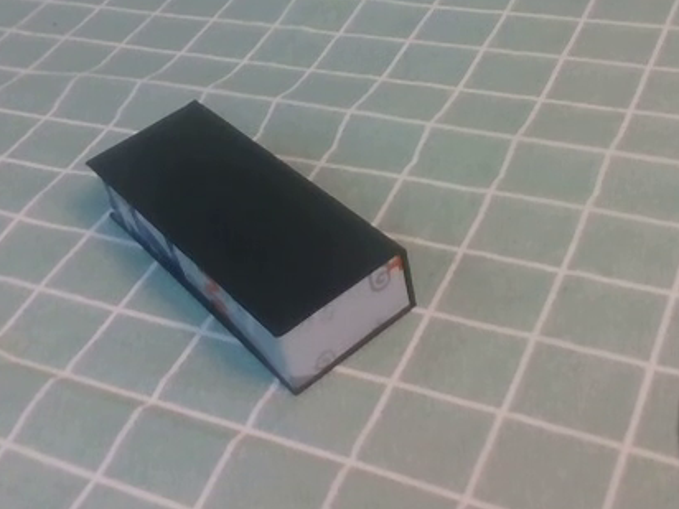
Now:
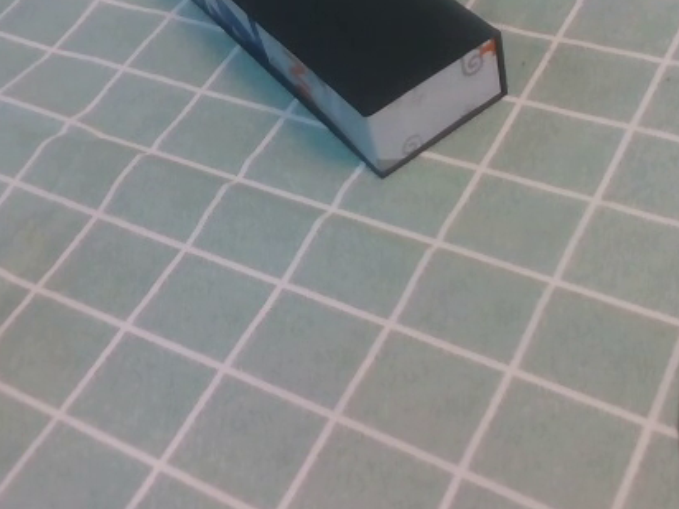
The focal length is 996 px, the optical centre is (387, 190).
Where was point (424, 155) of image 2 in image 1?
[337, 370]
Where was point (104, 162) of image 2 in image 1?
[16, 387]
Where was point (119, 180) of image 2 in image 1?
[31, 406]
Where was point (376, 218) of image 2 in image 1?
[290, 437]
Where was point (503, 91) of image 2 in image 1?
[412, 303]
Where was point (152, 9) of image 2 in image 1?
[71, 227]
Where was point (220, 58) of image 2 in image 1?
[137, 275]
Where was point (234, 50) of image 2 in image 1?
[152, 266]
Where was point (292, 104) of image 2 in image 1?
[208, 320]
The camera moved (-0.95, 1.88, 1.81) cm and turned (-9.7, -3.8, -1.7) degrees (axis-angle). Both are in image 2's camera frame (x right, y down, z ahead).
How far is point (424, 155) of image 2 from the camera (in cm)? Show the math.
Same point in image 1: (337, 370)
Lens distortion: small
With the camera's turn undone = (337, 370) rotated by (9.7, 3.8, 1.7) degrees = (401, 199)
Shift in y = 199 − 155 = 44 px
Pixels from centre = 199 − 190 = 9 px
Depth = (focal length × move down − pixels from centre × move ahead) ÷ shift = (996 × 1.88 − 9 × 1.81) ÷ 44 = (1872.48 − 16.29) ÷ 44 = 1856.19 ÷ 44 = 42.2 cm
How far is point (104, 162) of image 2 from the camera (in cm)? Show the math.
Same point in image 1: (16, 387)
Lens distortion: small
With the camera's turn undone = (16, 387) rotated by (9.7, 3.8, 1.7) degrees = (92, 204)
Shift in y = 204 − 162 = 42 px
Pixels from centre = 204 − 190 = 14 px
Depth = (focal length × move down − pixels from centre × move ahead) ÷ shift = (996 × 1.88 − 14 × 1.81) ÷ 42 = (1872.48 − 25.34) ÷ 42 = 1847.14 ÷ 42 = 44.0 cm
